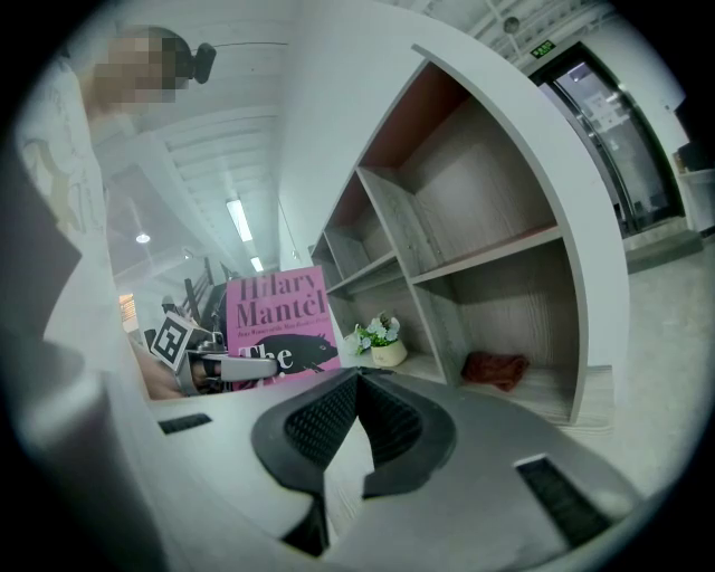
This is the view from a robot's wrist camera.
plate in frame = No
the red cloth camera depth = 11 inches
